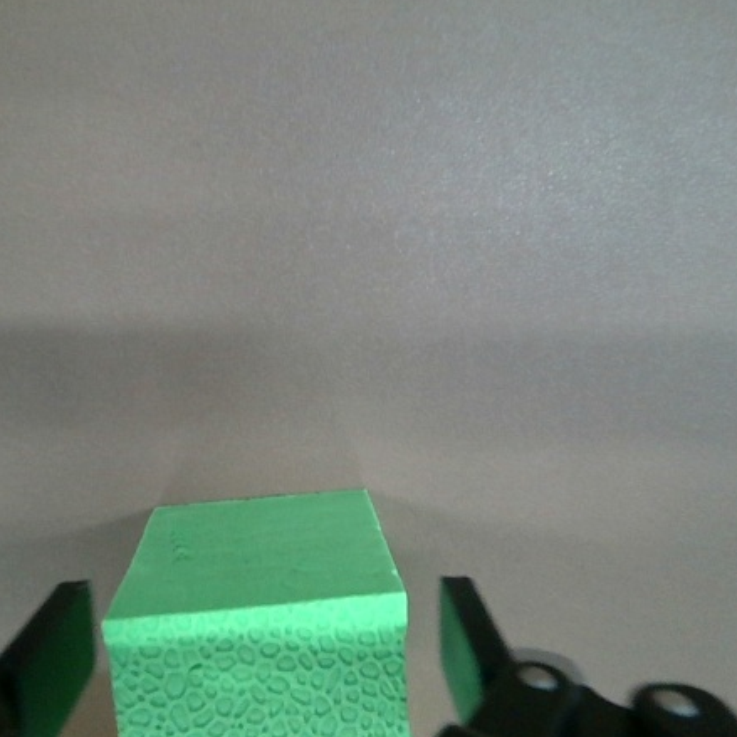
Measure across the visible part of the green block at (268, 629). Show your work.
Real span ≈ 5.6 cm
Endpoints: (105, 639), (405, 622)
Apparent span = sqrt((405 - 105)^2 + (639 - 622)^2) = 300 px
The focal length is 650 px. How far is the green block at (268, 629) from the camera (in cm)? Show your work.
Distance = focal length * real span / apparent span = 650 * 5.6 / 300 = 12.1 cm
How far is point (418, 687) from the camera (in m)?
0.19
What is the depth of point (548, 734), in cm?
9.2
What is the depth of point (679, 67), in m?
0.17
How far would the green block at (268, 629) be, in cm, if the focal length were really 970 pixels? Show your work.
Distance = focal length * real span / apparent span = 970 * 5.6 / 300 = 18.1 cm
